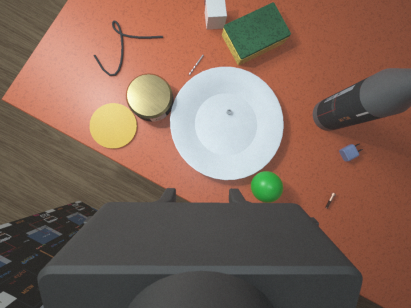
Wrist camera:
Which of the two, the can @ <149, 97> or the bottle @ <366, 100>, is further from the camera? The can
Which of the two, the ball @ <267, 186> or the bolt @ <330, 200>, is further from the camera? The bolt
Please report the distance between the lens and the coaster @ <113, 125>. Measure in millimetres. 400 mm
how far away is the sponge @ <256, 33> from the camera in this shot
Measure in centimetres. 40.3 cm
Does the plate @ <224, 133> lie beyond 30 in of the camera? No
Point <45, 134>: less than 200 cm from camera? Yes
